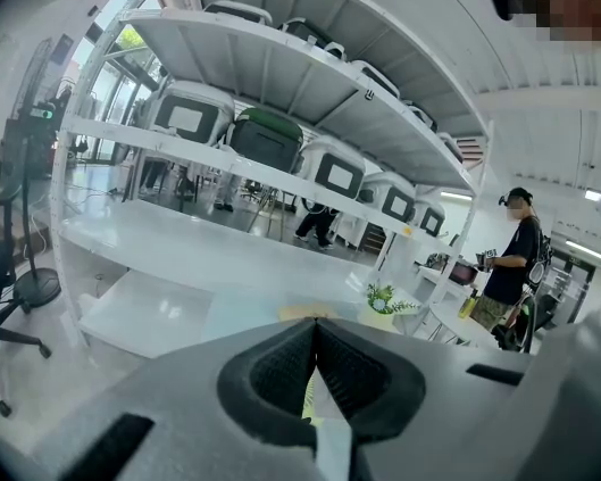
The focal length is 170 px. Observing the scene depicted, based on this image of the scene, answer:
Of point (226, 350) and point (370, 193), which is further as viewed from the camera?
point (370, 193)

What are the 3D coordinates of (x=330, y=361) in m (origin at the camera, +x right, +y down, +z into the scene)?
(0.017, 0.074, 0.092)

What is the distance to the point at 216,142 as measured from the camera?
55.9cm

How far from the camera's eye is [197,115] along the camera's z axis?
1.598ft

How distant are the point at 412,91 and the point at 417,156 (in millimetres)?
449

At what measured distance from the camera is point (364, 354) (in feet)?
0.219

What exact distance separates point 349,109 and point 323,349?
883 millimetres

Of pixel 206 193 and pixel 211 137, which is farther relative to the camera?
pixel 206 193

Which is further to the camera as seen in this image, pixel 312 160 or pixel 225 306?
pixel 312 160

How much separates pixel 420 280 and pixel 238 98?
2239 mm

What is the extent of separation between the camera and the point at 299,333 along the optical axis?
9.2 centimetres

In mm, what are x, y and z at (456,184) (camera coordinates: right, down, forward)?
(1000, -355, 820)

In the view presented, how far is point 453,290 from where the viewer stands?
46.39 inches

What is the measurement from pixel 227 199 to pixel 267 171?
3091 mm

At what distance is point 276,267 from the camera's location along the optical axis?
2.605 ft

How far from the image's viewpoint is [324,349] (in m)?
0.098

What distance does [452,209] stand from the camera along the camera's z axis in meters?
3.751

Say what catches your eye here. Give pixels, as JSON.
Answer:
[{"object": "person", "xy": [514, 258]}]
